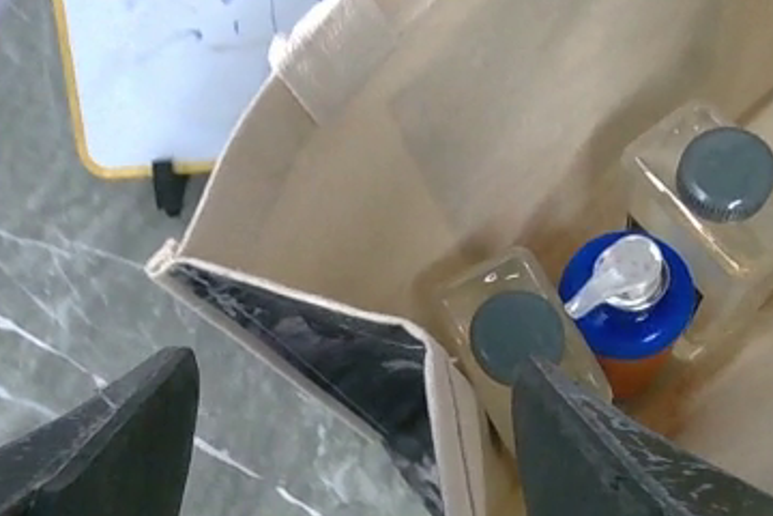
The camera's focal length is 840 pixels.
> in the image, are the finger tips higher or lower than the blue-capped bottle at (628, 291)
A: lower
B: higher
A
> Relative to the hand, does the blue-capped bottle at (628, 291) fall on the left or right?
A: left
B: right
B
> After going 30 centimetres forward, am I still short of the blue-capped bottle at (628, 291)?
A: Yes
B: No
B
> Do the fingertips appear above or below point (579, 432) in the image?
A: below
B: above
B
